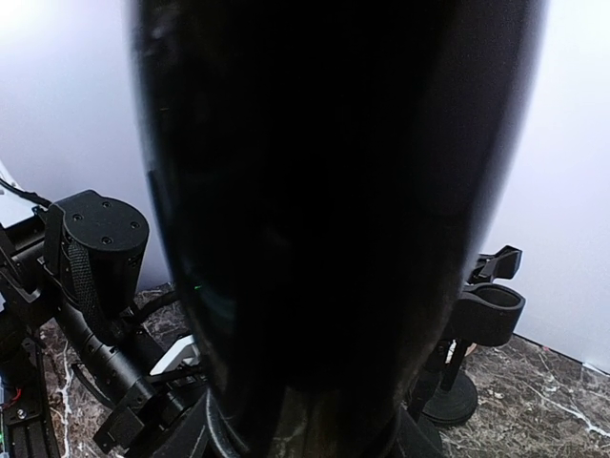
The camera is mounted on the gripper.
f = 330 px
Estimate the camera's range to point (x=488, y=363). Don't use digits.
Forty-five centimetres.

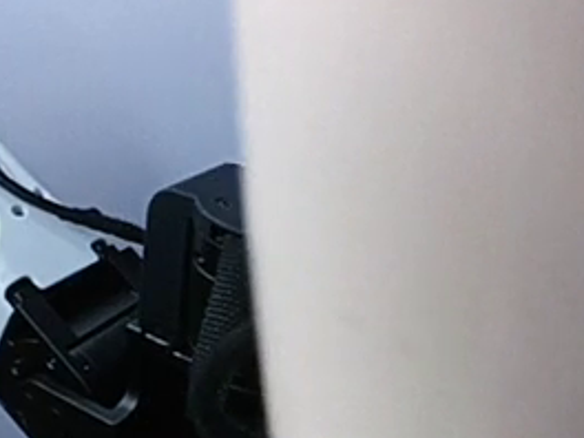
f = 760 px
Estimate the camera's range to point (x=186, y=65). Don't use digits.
Sixty-three centimetres.

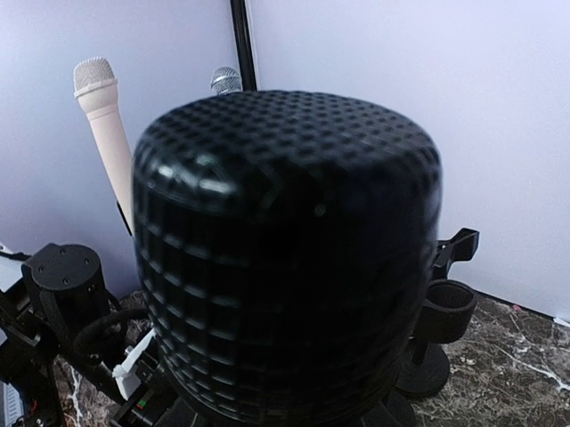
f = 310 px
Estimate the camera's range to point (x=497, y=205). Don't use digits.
Forty-five centimetres.

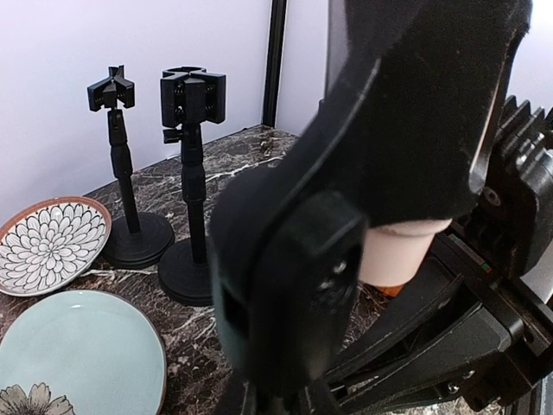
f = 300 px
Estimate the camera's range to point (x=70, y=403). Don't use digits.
Nineteen centimetres.

